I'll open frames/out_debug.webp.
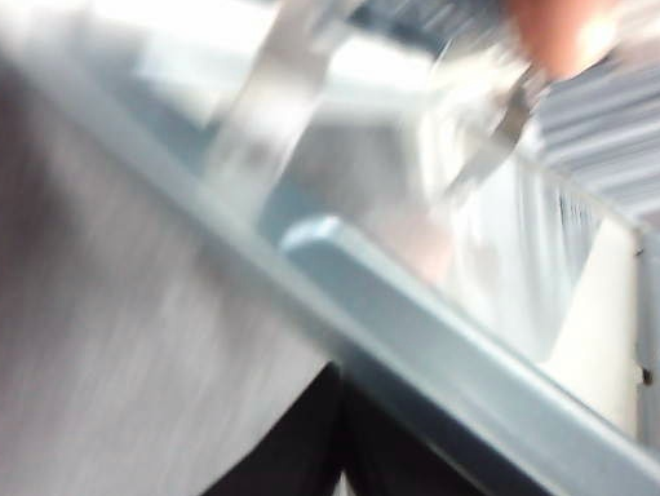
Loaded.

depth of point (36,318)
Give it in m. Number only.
0.157
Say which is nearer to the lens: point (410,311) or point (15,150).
point (410,311)
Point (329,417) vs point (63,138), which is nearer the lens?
point (329,417)
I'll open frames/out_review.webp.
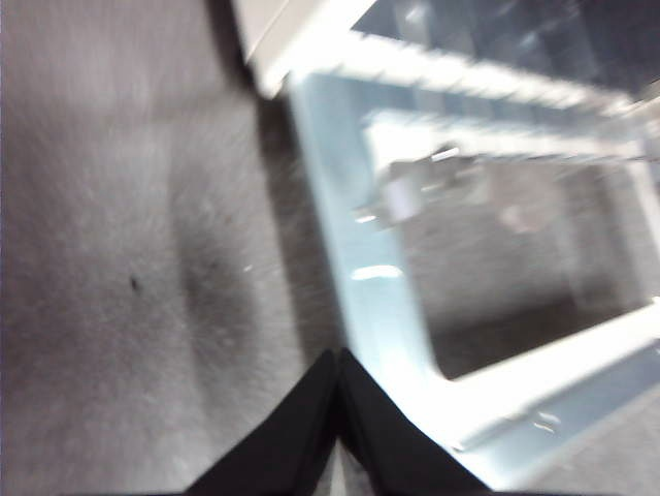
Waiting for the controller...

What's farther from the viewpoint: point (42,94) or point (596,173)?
point (596,173)
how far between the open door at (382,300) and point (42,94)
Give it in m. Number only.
0.138
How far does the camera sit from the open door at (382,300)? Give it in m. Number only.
0.164
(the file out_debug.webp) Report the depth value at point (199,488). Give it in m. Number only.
0.192
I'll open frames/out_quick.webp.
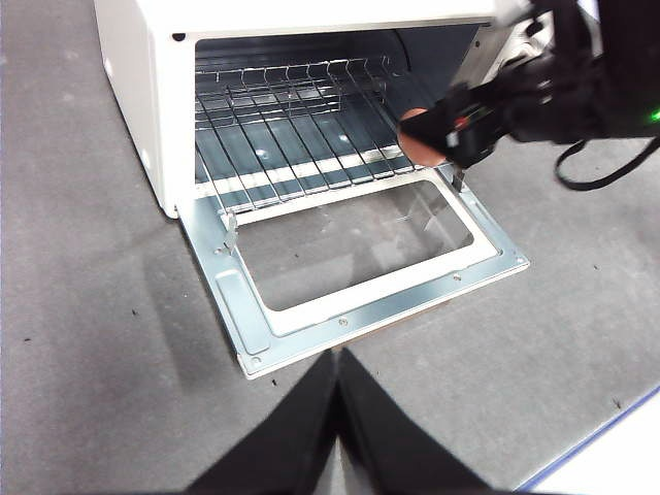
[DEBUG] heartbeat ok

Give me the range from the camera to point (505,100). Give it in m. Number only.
0.352
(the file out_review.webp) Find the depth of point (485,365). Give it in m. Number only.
0.244
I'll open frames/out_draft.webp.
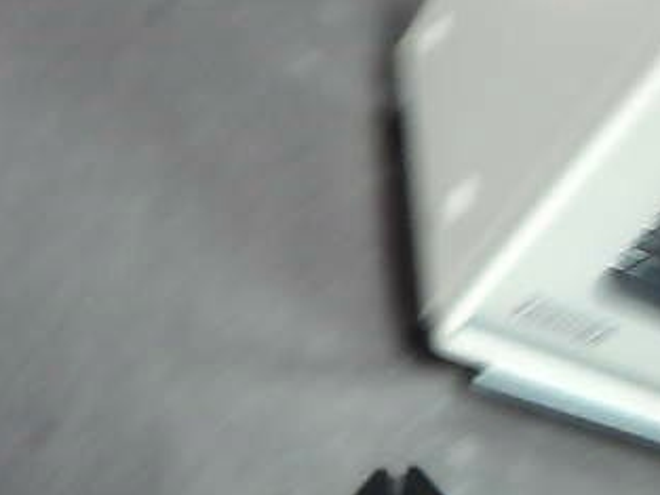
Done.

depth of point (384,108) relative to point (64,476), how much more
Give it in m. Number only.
0.242
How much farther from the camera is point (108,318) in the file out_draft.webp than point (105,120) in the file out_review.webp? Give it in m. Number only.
0.152
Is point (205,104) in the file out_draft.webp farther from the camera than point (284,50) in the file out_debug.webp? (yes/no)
yes
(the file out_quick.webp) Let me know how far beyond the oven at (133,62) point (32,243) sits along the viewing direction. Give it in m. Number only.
0.052
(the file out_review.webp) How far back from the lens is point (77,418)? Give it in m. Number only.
0.143
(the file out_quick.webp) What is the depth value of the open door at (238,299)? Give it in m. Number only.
0.356
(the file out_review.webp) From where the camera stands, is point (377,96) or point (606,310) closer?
point (377,96)
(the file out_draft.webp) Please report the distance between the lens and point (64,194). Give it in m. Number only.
0.356
